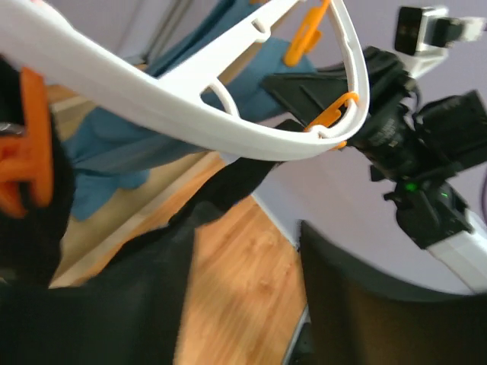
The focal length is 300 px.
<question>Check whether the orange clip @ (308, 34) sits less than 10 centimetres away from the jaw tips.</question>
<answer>No.</answer>
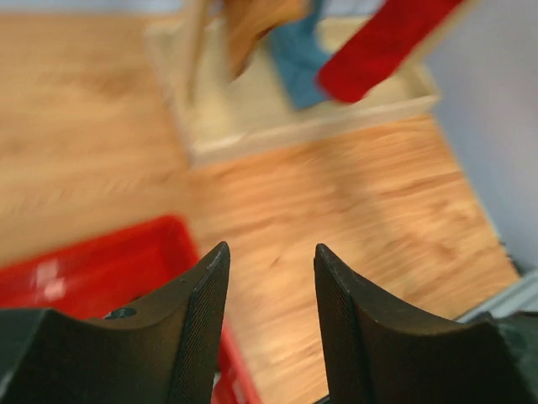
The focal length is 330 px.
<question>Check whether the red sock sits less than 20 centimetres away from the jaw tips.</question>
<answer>No.</answer>
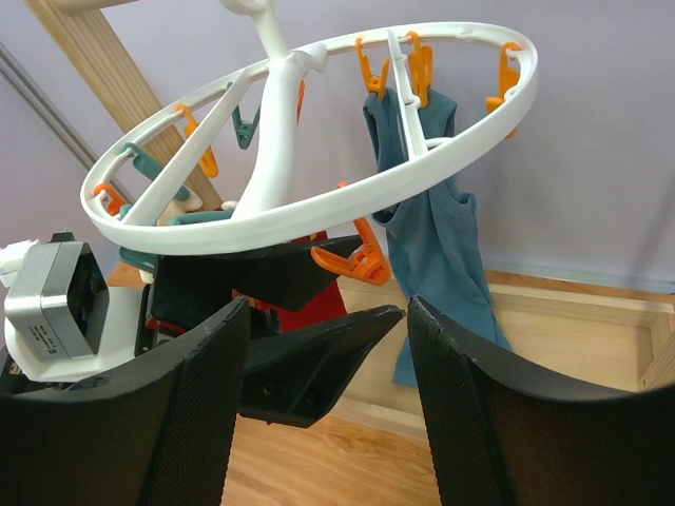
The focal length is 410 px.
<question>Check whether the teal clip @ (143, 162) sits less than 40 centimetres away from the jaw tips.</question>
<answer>Yes.</answer>
